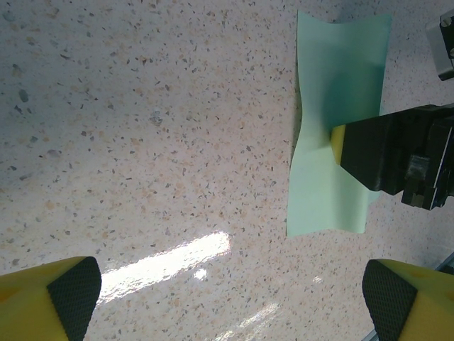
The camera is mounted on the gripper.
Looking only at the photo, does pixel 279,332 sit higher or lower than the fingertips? In the photo, pixel 279,332 appears lower than the fingertips.
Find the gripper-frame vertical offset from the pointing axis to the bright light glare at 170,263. You'd move 6.1 cm down.
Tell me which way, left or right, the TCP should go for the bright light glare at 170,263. Left, no doubt.
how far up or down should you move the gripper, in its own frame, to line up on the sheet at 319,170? The gripper should go 4.4 cm down.
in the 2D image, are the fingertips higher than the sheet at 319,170 No.
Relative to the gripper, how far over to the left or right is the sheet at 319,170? Looks like 8.2 cm right.
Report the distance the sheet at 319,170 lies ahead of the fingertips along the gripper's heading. Approx. 16.2 cm.
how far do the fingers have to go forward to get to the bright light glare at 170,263 About 6.2 cm, forward only.
